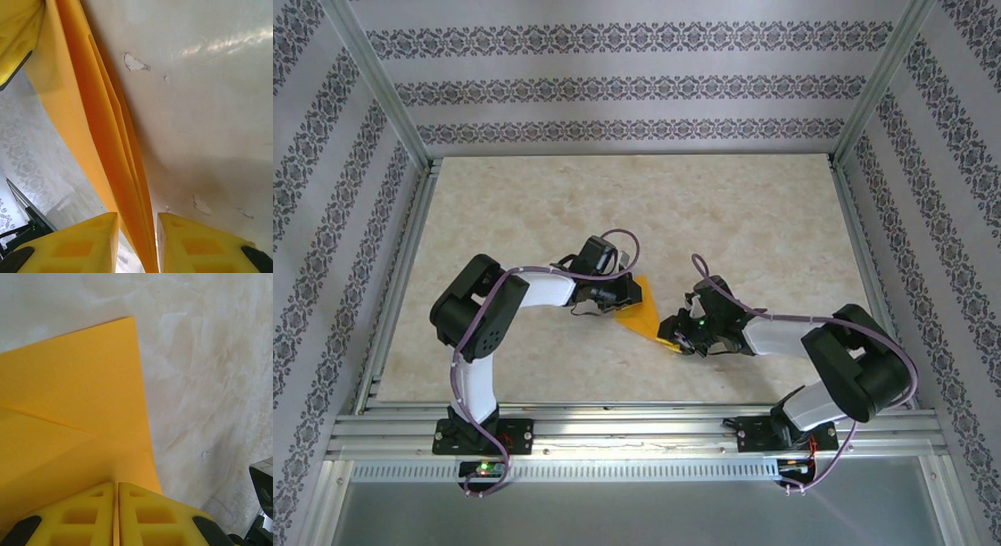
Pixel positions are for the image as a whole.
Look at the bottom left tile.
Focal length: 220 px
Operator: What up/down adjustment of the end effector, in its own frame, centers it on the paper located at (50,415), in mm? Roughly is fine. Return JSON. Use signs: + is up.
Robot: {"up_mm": 41}
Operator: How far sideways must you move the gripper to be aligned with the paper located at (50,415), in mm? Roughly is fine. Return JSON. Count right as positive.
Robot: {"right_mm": -20}
